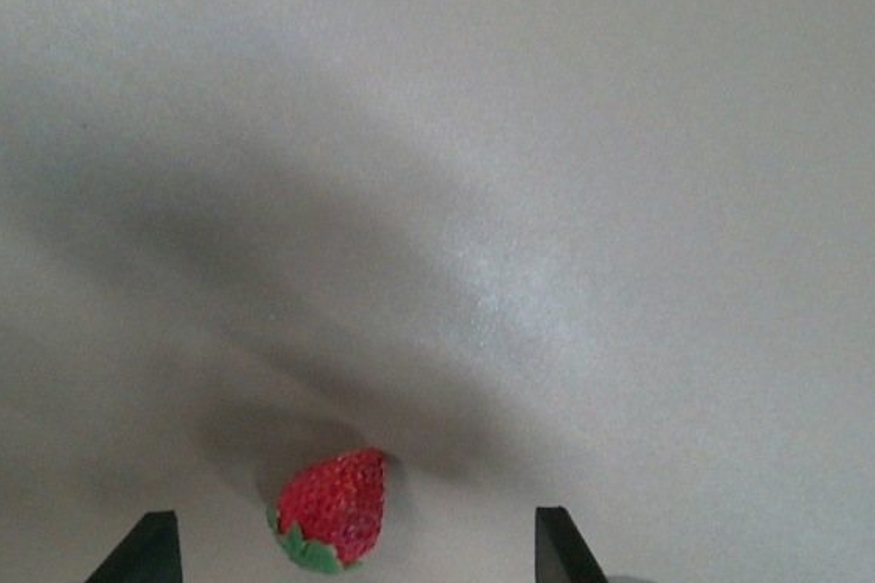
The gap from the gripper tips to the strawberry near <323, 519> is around 11 millimeters.
